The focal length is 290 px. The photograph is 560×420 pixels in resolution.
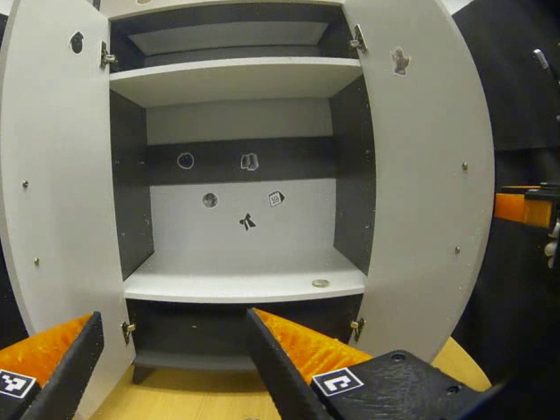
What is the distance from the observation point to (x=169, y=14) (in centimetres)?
36.9

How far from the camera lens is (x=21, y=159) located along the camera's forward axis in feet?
0.62

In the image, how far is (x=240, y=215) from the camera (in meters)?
0.70

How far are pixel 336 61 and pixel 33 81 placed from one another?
43.5cm

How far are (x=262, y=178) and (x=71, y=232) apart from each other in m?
0.46

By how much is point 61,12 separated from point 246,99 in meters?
0.46

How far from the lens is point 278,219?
2.343 ft

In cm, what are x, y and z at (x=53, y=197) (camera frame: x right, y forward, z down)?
(-24.4, 24.5, -1.3)

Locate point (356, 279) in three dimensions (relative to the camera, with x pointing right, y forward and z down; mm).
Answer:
(157, 534, 148)

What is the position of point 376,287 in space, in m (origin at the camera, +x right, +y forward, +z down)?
(0.174, 0.460, 0.146)

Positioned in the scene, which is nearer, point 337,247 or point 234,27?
point 234,27

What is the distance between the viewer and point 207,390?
539 millimetres

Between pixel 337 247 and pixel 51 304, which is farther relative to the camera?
pixel 337 247

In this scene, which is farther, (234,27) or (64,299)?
(234,27)

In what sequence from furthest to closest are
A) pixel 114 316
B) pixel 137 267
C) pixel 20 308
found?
pixel 137 267
pixel 114 316
pixel 20 308

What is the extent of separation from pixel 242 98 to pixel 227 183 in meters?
0.23

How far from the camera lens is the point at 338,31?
458 millimetres

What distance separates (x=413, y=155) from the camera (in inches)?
13.32

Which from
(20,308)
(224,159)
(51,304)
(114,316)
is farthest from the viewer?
(224,159)

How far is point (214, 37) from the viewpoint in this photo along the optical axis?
0.52 meters

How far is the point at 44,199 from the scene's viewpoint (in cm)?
22.9

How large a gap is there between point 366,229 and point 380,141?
0.616 feet

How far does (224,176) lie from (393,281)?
45.5 centimetres
